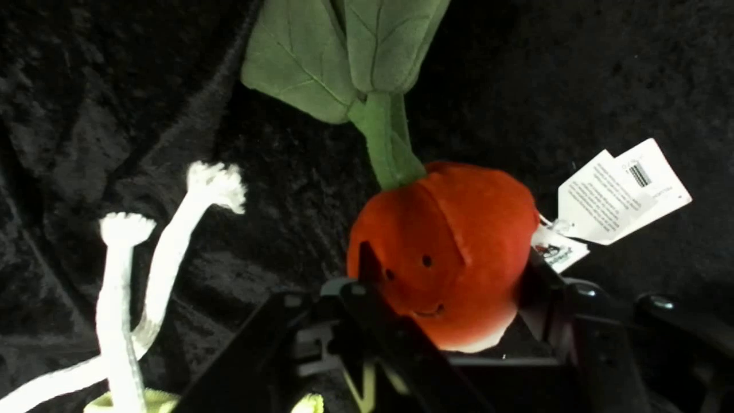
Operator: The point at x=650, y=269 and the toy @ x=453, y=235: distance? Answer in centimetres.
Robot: ~12.0 centimeters
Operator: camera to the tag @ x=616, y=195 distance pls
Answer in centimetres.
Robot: ~19.2 centimeters
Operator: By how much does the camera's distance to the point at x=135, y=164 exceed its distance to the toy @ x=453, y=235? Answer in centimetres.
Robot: ~9.2 centimeters
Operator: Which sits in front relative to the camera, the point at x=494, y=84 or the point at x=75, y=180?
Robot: The point at x=494, y=84
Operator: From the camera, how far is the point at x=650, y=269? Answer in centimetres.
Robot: ~19.2 centimeters
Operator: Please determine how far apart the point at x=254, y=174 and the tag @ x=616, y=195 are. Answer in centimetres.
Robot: ~17.4 centimeters
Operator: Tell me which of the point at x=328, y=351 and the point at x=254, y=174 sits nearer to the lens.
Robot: The point at x=328, y=351
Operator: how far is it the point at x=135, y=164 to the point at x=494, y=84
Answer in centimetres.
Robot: ~18.8 centimeters
